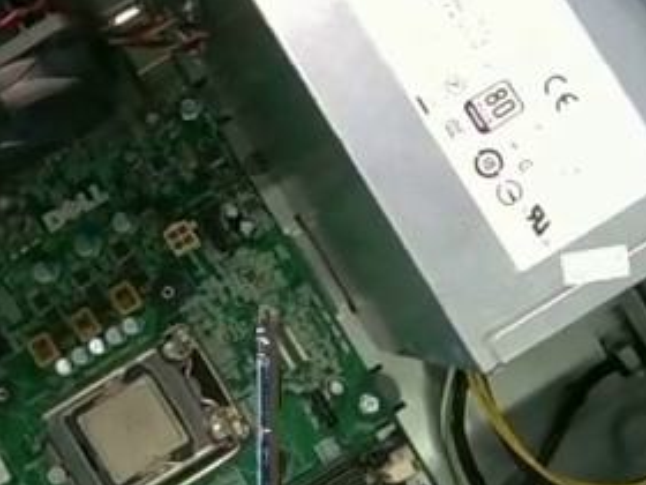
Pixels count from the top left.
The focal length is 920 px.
**Question:** After the wrist spins the camera 180 degrees about its viewing axis, where does the CPU socket appear, right or left?
**Answer:** right

**Question:** Between the CPU socket and the image centre, which has the smaller pixel x-coordinate, the centre or the object?
**Answer:** the object

